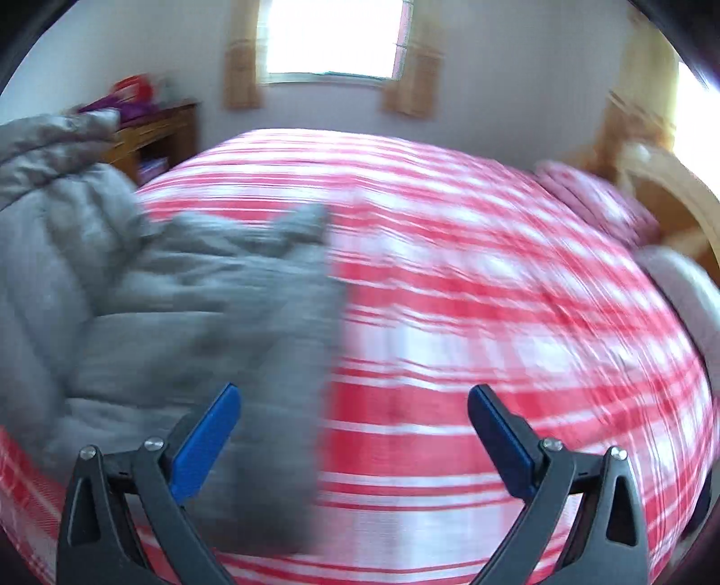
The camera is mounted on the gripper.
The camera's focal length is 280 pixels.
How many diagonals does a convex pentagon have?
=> A convex pentagon has five diagonals.
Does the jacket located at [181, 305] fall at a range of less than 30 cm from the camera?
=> yes
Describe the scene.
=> A bedroom is seen from a gripper held over a bed with a red and white patterned cover. A puffy grey garment lies on the left side of the bed, and pillows rest by the headboard on the right. Bright windows with tan curtains are in the background.
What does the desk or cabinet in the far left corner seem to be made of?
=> Brown wood
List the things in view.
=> There is a bed with a patterned cover, a puffy grey garment, pillows, a headboard, curtains, windows, a wooden piece of furniture with items on it, and two gripper fingers.
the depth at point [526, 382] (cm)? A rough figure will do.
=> 22
